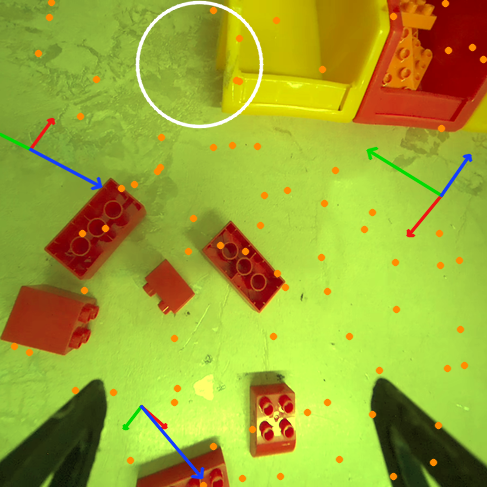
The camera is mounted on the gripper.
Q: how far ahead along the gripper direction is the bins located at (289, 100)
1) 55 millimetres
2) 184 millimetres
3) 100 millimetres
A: 2) 184 millimetres
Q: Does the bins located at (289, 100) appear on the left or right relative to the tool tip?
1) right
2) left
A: 1) right
